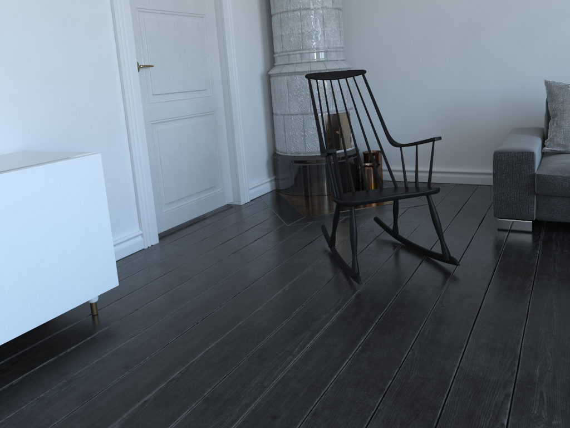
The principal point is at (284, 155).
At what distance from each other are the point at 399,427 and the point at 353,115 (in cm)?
307

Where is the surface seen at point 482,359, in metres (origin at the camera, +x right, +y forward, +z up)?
(0.67, 1.67, -0.69)

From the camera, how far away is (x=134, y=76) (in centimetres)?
298

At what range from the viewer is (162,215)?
3308 mm

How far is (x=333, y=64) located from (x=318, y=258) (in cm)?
183

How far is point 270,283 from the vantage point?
2408 mm

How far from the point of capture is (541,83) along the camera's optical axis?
145 inches

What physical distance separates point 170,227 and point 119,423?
6.35 feet

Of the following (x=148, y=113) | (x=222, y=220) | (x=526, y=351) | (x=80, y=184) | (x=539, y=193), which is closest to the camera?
(x=526, y=351)

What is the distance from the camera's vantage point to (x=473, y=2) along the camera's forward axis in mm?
3811

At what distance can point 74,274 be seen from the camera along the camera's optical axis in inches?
79.9

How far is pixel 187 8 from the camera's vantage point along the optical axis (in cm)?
349

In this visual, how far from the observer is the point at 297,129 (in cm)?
402

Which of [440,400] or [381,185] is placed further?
[381,185]

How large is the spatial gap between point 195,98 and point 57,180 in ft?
5.64

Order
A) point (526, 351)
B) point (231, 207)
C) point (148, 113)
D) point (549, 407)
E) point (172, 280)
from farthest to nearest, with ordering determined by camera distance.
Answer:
point (231, 207) → point (148, 113) → point (172, 280) → point (526, 351) → point (549, 407)

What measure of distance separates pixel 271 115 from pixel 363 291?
2393 millimetres

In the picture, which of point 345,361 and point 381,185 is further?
point 381,185

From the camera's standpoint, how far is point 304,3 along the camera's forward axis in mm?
3882

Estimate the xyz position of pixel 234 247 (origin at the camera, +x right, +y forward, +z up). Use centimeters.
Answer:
(-30, 297, -56)

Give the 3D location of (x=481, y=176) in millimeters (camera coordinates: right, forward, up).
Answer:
(1602, 3992, -174)

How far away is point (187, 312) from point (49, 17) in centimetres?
165

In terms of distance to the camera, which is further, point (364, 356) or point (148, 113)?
point (148, 113)
